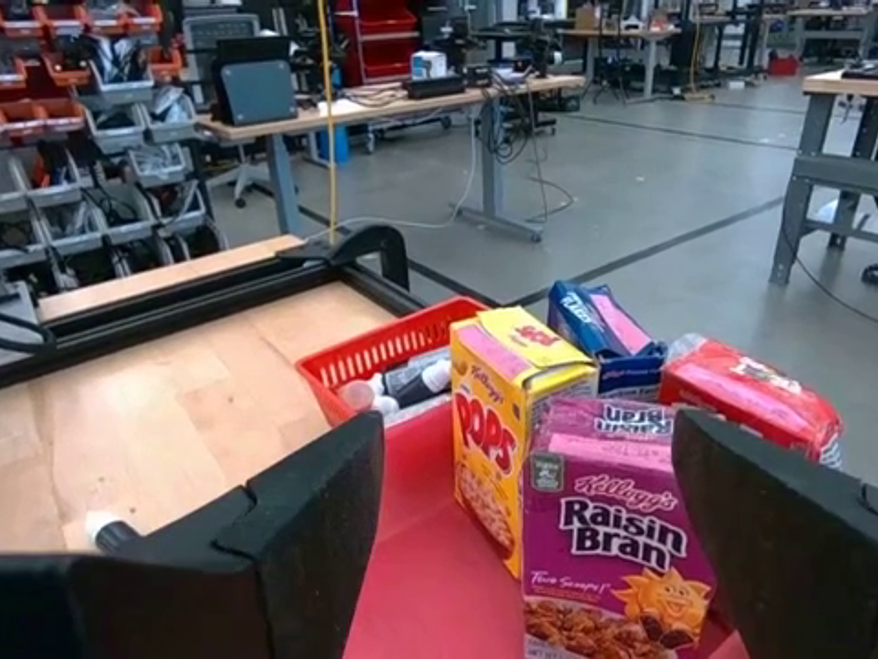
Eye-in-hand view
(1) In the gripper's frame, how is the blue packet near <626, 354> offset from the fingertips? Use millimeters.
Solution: right 63 millimeters; down 52 millimeters; forward 162 millimeters
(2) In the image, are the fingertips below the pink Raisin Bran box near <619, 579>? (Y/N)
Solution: N
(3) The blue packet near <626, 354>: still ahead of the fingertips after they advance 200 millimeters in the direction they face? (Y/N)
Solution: N
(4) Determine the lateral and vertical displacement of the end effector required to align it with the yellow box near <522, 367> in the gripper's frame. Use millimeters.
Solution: right 13 millimeters; down 51 millimeters
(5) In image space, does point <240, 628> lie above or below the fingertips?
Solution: below
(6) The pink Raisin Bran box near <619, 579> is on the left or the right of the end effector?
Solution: right
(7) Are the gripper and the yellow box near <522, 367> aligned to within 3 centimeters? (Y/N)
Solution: N
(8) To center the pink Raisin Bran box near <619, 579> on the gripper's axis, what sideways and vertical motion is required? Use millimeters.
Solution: right 49 millimeters; down 118 millimeters
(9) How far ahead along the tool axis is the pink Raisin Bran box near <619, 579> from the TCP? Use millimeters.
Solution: about 89 millimeters
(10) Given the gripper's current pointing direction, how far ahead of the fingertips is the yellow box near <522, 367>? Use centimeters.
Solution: about 14.5 centimeters
